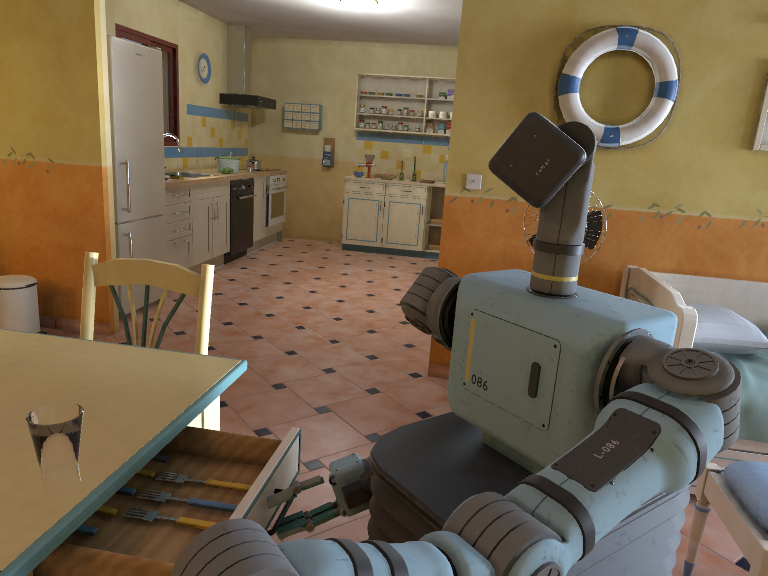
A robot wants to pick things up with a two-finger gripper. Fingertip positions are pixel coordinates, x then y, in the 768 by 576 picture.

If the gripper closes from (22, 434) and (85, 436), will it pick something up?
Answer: Yes

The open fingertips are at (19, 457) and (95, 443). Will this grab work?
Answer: No

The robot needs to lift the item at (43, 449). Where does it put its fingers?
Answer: [[19, 438], [92, 426]]

